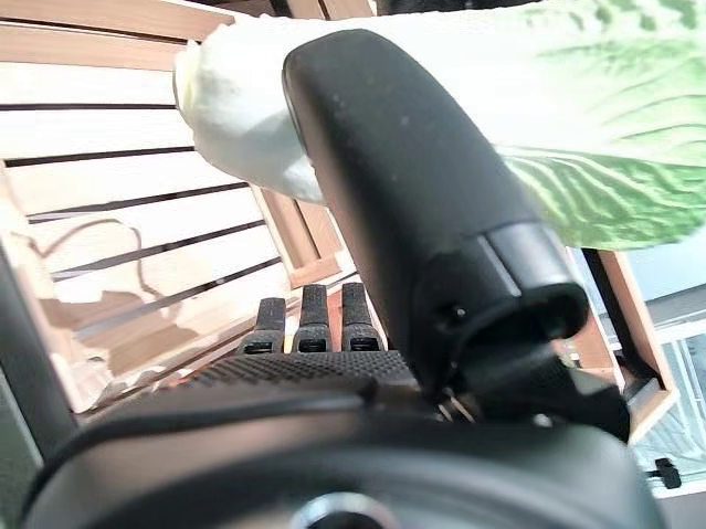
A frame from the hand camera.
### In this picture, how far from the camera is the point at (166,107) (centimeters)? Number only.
54.0

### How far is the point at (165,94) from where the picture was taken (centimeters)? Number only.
54.4

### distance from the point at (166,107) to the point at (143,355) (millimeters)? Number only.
392

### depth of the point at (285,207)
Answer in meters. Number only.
0.567

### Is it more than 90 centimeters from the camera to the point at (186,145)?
No.

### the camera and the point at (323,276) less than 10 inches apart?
No.

